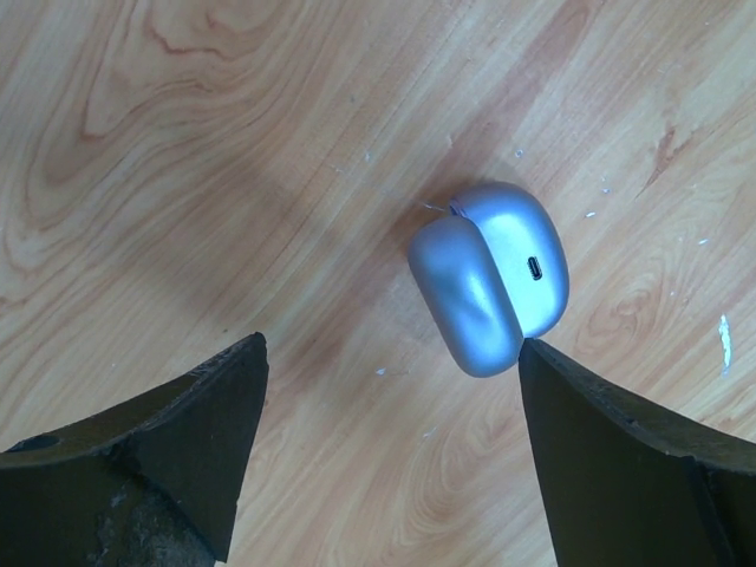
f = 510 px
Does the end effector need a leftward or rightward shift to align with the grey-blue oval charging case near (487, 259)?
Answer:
right
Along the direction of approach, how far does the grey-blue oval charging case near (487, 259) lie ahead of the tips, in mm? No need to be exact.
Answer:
31
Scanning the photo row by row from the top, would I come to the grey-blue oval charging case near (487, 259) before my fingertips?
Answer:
yes
